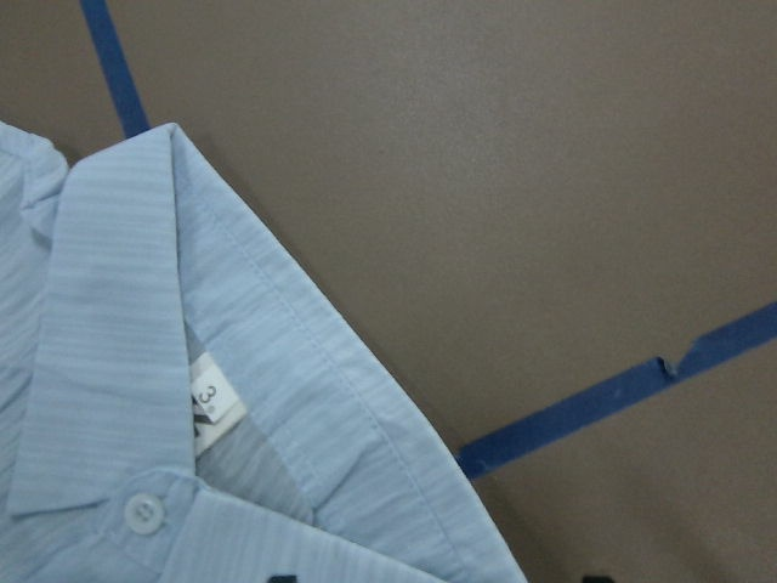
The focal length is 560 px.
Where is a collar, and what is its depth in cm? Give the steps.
Pixel: (109, 412)
Endpoints: (84, 159), (102, 498)
Apparent size = sqrt((102 - 84)**2 + (498 - 159)**2) = 339 px
Actual size ~ 11.5 cm
Distance from the camera = focal length * actual size / apparent size = 560 * 11.5 / 339 = 19.0 cm
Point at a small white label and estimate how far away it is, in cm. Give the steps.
Pixel: (216, 406)
Endpoints: (193, 404), (240, 400)
Apparent size = sqrt((240 - 193)**2 + (404 - 400)**2) = 47 px
Actual size ~ 1.5 cm
Distance from the camera = focal length * actual size / apparent size = 560 * 1.5 / 47 = 17.9 cm
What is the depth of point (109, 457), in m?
0.173
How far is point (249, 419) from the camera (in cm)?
17.3
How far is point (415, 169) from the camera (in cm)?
19.9
